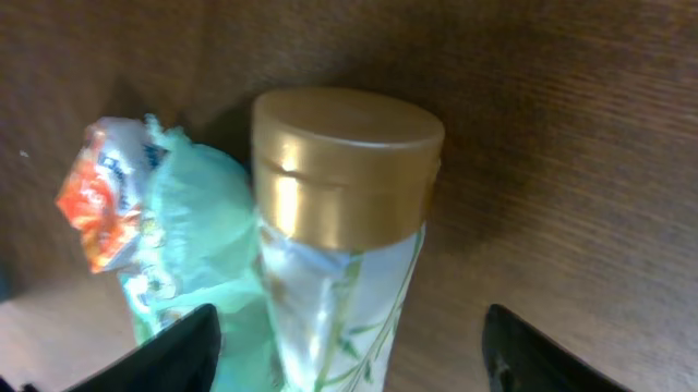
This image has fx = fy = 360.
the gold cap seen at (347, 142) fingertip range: 50 mm.
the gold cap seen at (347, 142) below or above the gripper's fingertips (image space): Above.
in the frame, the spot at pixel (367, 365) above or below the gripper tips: Below.
